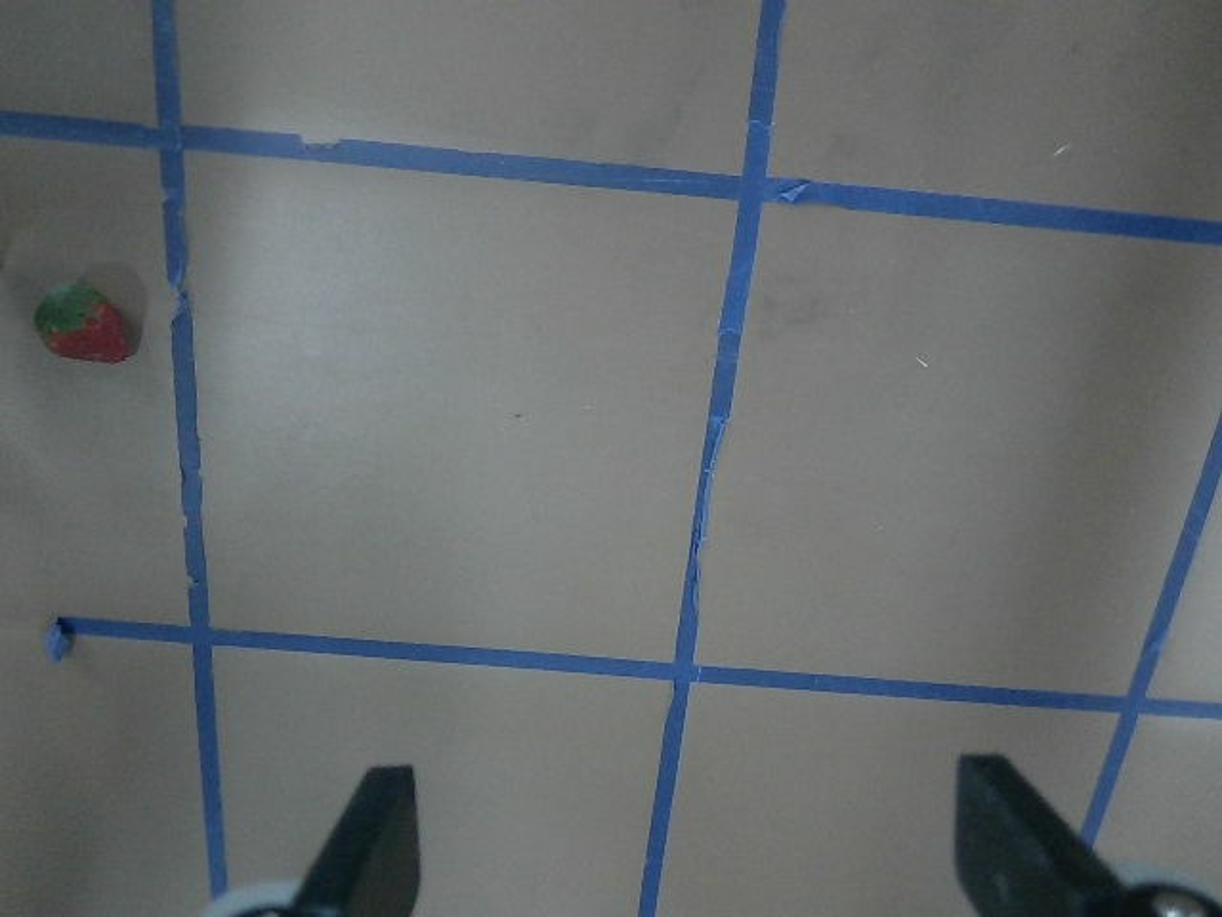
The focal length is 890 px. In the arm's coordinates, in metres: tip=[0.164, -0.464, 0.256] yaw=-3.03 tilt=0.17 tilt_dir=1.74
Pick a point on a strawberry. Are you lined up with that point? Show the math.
Strawberry: at (79, 325)
Where the gripper would land: (639, 437)
Error right in the picture: about -0.230 m
Error up in the picture: about 0.061 m
Picture right, in the arm's axes = (cos(yaw), sin(yaw)) = (cos(-3.03), sin(-3.03)) = (-0.994, -0.111)
Picture up, in the arm's axes = (-sin(yaw), cos(yaw)) = (0.111, -0.994)
Move = error right * picture right + error up * picture up = -0.230 * (-0.994, -0.111) + 0.061 * (0.111, -0.994) = (0.235, -0.035) m
Target = tip + move = (0.164, -0.464) + (0.235, -0.035) = (0.399, -0.499) m
Distance to move = sqrt(0.235^2 + (-0.035)^2) = 0.238 m
Lined up (within 0.02 m)? 0.238 >= 0.02, so no
